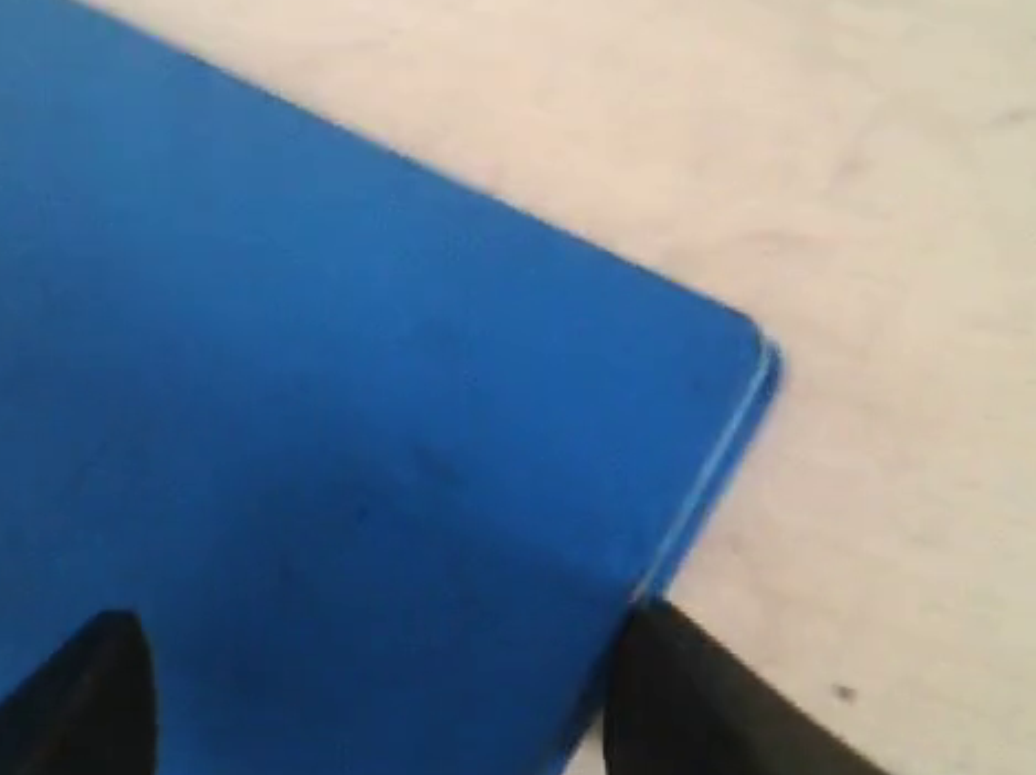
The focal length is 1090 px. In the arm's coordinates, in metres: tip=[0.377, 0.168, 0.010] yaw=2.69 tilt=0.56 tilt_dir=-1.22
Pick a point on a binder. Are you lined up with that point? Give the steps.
Binder: at (67, 330)
Going straight down, the gripper lands at: (405, 672)
Gap right in the picture: about -0.047 m
Gap up in the picture: about 0.040 m
Picture right, in the arm's axes = (cos(yaw), sin(yaw)) = (cos(2.69), sin(2.69)) = (-0.900, 0.436)
Picture up, in the arm's axes = (-sin(yaw), cos(yaw)) = (-0.436, -0.900)
Move = gap right * picture right + gap up * picture up = -0.047 * (-0.900, 0.436) + 0.040 * (-0.436, -0.900) = (0.025, -0.056) m
Target = tip + move = (0.377, 0.168) + (0.025, -0.056) = (0.402, 0.112) m
Length of the move = sqrt(0.025^2 + (-0.056)^2) = 0.061 m
Lined up (within 0.02 m)? 0.061 >= 0.02, so no
